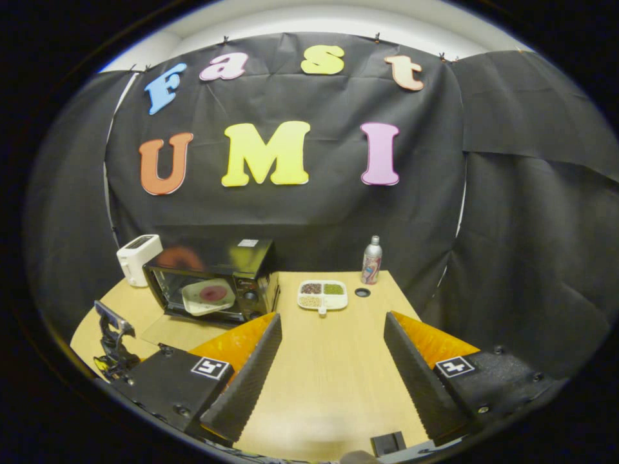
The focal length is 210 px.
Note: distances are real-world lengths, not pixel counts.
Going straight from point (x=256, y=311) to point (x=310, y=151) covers 25 in.
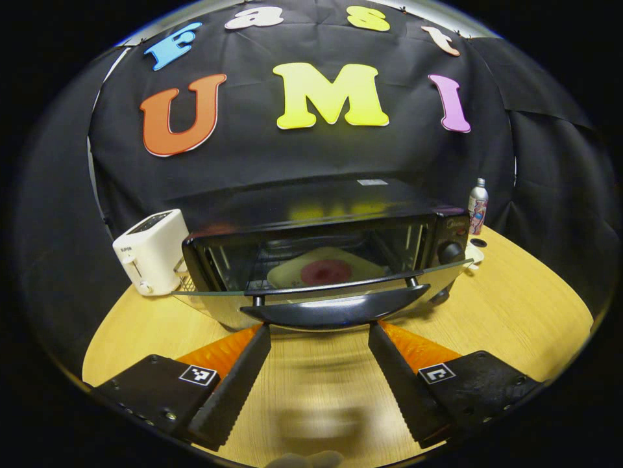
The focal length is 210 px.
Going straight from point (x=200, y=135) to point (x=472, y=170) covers 36 in.
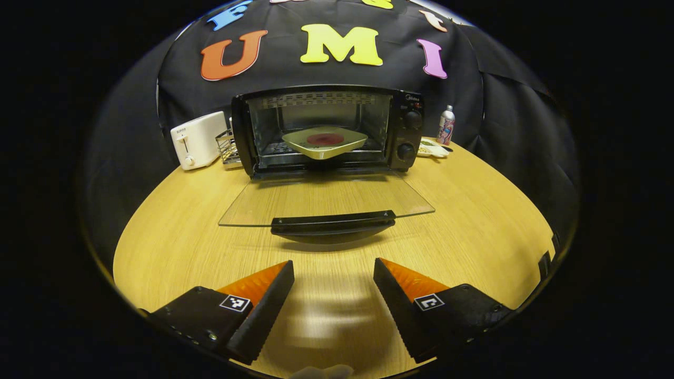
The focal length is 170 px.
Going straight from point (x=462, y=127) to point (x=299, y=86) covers 36 in.
